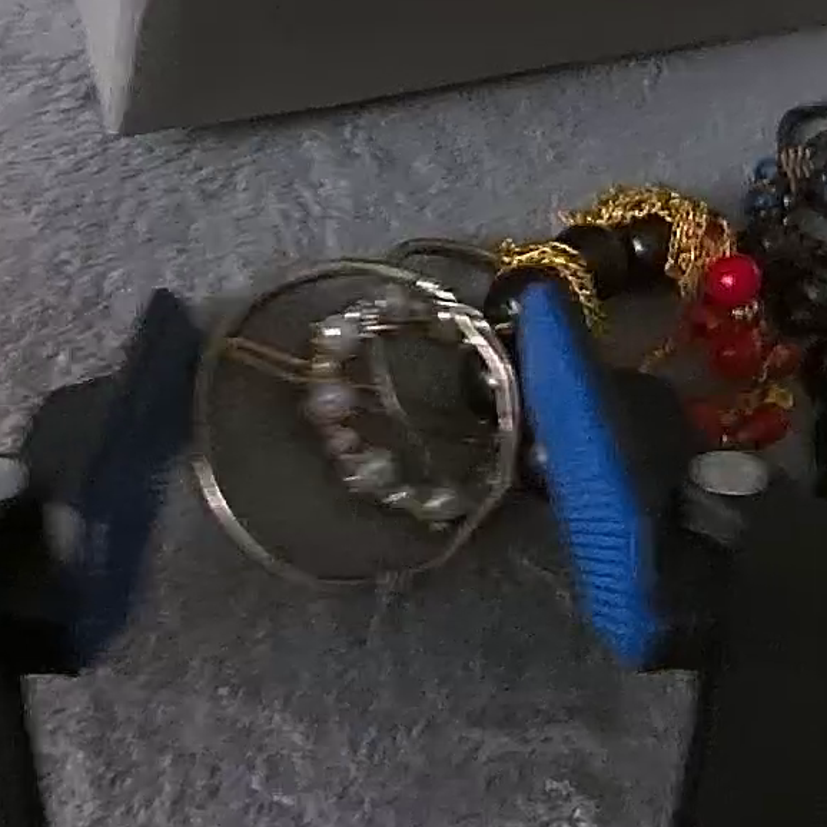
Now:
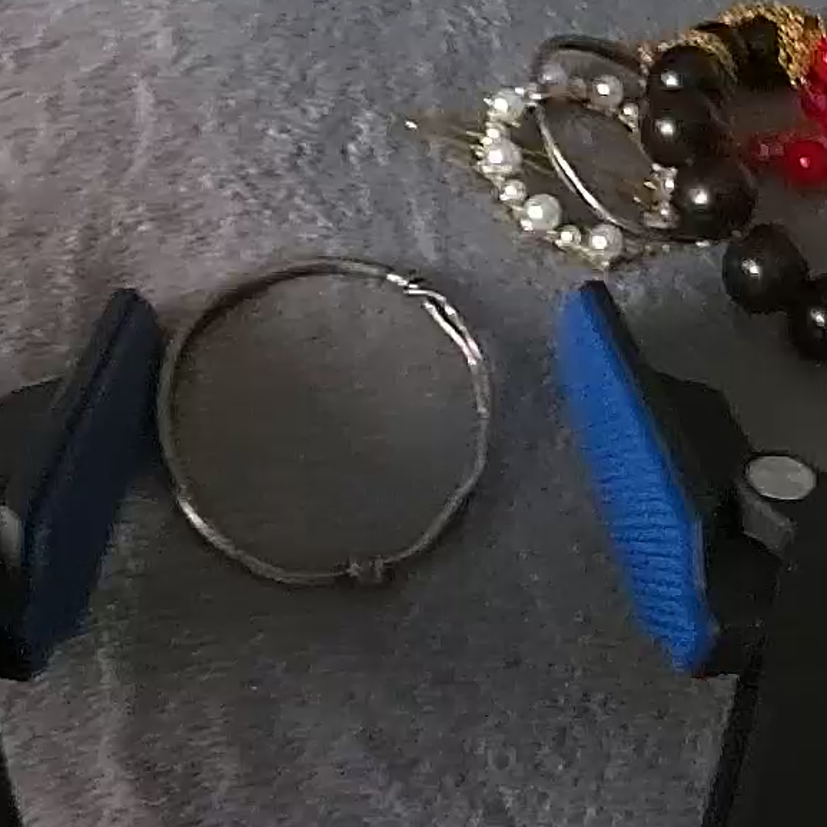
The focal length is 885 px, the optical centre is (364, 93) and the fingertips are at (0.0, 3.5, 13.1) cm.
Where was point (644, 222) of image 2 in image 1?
[484, 480]
